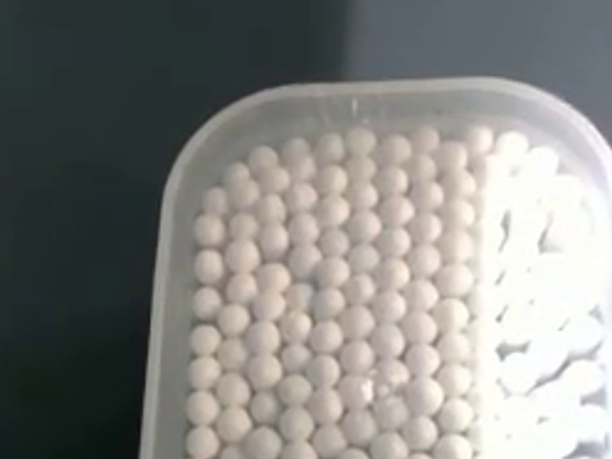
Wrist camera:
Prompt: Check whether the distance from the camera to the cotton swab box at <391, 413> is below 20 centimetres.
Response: yep

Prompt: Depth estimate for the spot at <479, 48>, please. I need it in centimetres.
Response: 21.3 centimetres

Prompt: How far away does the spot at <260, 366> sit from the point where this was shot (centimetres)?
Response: 10.0 centimetres

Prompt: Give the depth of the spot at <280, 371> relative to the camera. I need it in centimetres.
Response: 10.0 centimetres

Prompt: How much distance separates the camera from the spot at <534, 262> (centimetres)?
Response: 10.2 centimetres

